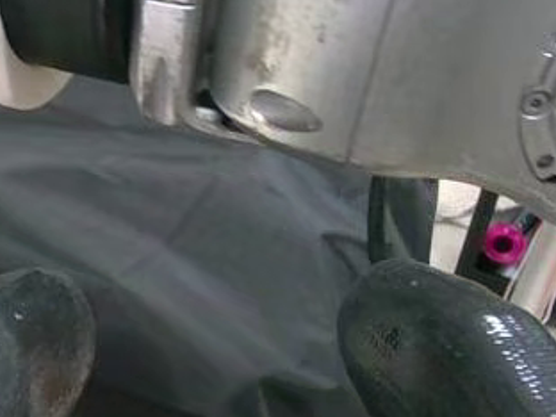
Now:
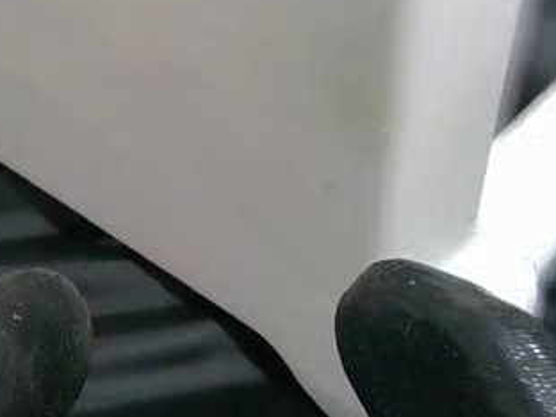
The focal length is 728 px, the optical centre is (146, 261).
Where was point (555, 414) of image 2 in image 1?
on the gripper
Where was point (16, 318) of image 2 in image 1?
on the gripper
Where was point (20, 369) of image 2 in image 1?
on the gripper
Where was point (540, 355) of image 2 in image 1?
on the gripper
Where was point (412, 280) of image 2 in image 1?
on the gripper
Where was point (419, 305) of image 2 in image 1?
on the gripper
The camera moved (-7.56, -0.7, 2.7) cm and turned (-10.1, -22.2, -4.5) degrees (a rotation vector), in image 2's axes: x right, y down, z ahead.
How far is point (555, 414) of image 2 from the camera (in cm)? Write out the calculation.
In image 1: it moves with the camera, so can't triangulate
Depth ≈ 6.1 cm
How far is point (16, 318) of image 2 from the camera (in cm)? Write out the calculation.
In image 1: it moves with the camera, so can't triangulate
Depth ≈ 8.2 cm
